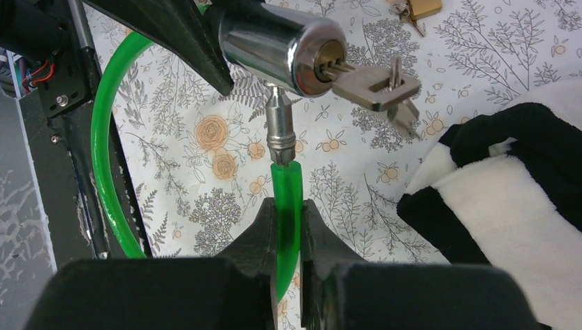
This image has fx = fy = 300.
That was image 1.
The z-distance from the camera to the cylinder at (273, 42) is 3 inches.
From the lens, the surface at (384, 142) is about 11 inches away.
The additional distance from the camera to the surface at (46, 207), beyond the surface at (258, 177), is 2 inches.
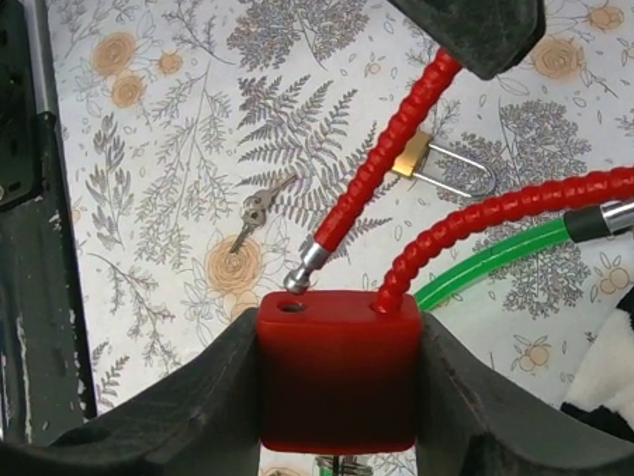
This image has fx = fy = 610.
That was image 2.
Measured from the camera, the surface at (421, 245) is 5 inches away.
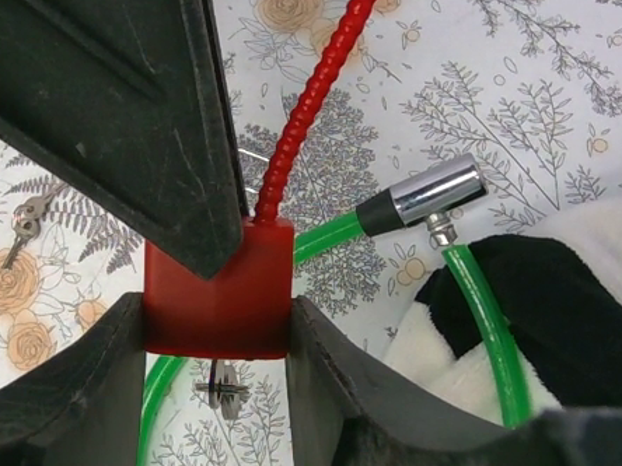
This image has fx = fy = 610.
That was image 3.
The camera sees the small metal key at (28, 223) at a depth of 13 inches.
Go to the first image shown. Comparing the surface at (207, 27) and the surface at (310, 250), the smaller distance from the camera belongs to the surface at (310, 250).
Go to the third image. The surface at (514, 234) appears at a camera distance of 12 inches.
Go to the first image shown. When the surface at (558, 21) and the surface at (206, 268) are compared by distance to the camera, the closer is the surface at (206, 268).
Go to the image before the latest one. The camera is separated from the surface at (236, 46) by 18 inches.
